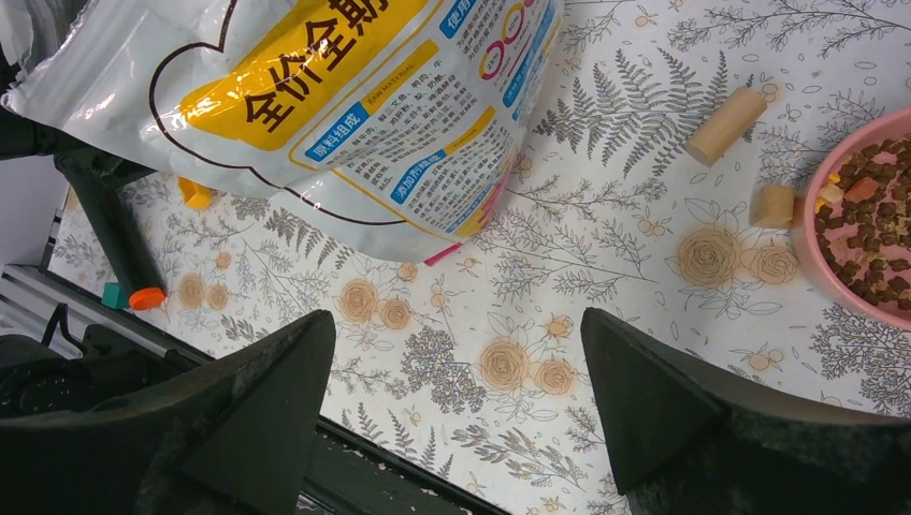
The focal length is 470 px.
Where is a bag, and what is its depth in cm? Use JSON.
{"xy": [343, 107], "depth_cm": 19.0}
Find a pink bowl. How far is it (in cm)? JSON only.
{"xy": [890, 128], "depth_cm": 25.8}
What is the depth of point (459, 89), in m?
0.212
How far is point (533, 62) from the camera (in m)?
0.253
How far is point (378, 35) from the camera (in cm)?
17.1
